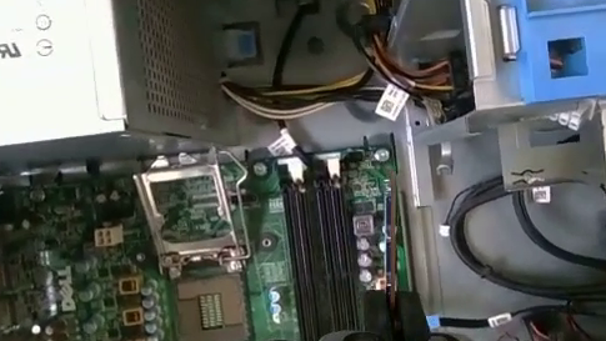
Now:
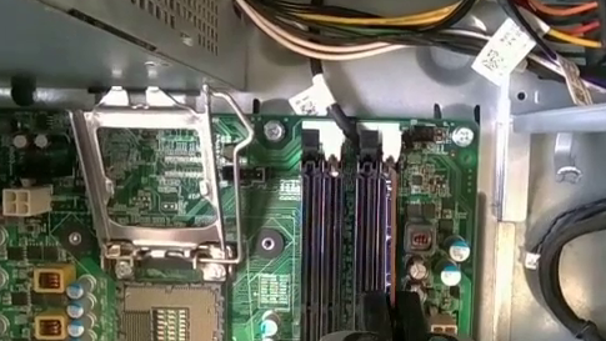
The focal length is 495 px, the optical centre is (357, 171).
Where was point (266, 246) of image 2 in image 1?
[266, 244]
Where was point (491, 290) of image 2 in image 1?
[421, 253]
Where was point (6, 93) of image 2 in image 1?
[84, 169]
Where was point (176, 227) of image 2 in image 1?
[206, 240]
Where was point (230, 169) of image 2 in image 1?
[235, 197]
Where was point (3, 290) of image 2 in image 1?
[98, 298]
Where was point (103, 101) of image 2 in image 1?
[153, 166]
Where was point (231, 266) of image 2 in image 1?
[244, 260]
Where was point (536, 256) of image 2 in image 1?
[447, 227]
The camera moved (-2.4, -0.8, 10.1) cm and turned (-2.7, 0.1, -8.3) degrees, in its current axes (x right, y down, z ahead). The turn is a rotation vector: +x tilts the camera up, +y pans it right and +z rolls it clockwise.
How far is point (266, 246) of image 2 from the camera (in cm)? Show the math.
In image 1: (266, 244)
Lens distortion: small
With the camera's turn undone = (266, 244) rotated by (2.7, -0.1, 8.3) degrees = (258, 207)
Parallax in y = 207 - 246 = -39 px
Pixels from centre = 207 - 171 = 36 px
Depth = (focal length · move down - pixels from centre · move ahead) / parallax = (495 · (-0.8) - 36 · 10.1) / (-39) = (-396 - 363.6) / (-39) = -759.6 / (-39) = 19.5 cm
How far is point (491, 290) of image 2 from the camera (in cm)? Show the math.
In image 1: (421, 253)
Lens distortion: small
With the camera's turn undone = (421, 253) rotated by (2.7, -0.1, 8.3) degrees = (409, 237)
Parallax in x = 409 - 491 = -82 px
Pixels from centre = 409 - 357 = 52 px
Depth = (focal length · move right - pixels from centre · move ahead) / parallax = (495 · (-2.4) - 52 · 10.1) / (-82) = (-1188 - 525.2) / (-82) = -1713.2 / (-82) = 20.9 cm
